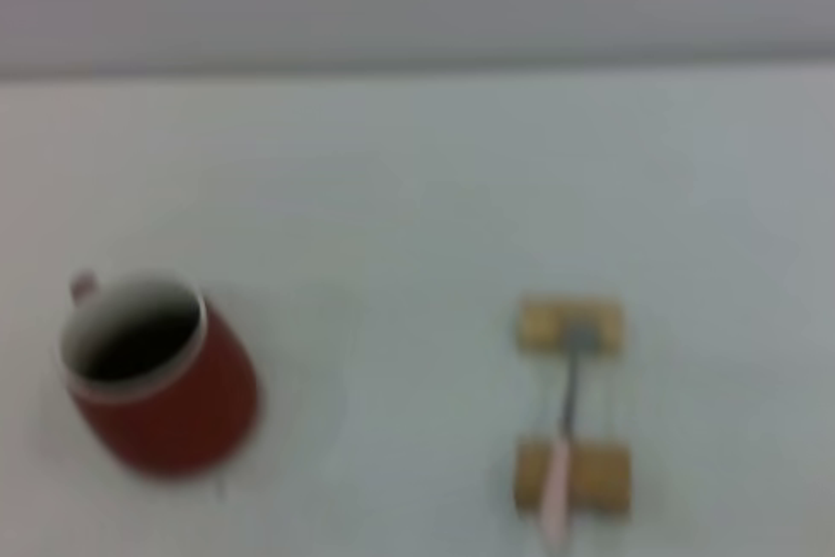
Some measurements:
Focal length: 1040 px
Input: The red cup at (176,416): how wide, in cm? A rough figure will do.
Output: 9 centimetres
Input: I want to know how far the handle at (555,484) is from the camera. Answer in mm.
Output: 534 millimetres
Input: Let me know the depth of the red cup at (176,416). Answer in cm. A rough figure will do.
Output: 55 centimetres
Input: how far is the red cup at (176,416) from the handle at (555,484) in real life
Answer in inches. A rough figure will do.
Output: 8 inches
